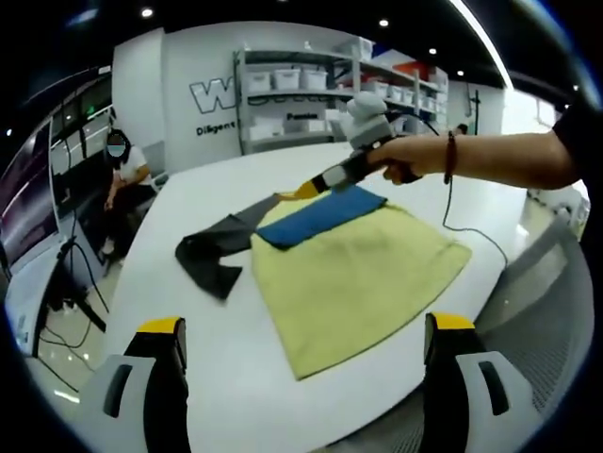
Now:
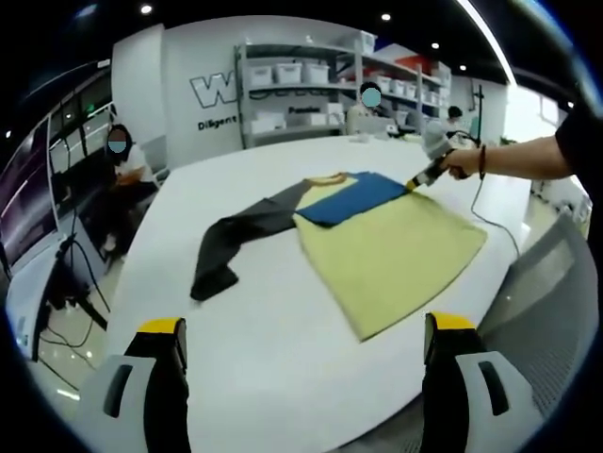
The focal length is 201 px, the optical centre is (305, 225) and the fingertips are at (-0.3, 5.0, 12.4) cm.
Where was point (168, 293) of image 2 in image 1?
[162, 297]
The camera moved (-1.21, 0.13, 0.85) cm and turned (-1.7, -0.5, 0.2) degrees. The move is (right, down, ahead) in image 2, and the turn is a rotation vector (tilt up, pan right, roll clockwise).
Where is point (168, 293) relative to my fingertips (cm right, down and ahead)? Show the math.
Match in image 1: (162, 297)
Lens distortion: too large to triangulate
Depth ≈ 24.0 cm
Right of the camera ≈ -21.0 cm
Down from the camera ≈ 10.4 cm
From the fingertips = (right, down, depth) - fingertips = (-21.0, 10.4, 24.0) - (-0.3, 5.0, 12.4) = (-20.7, 5.4, 11.6) cm
Would closing now pinch that exact spot? no
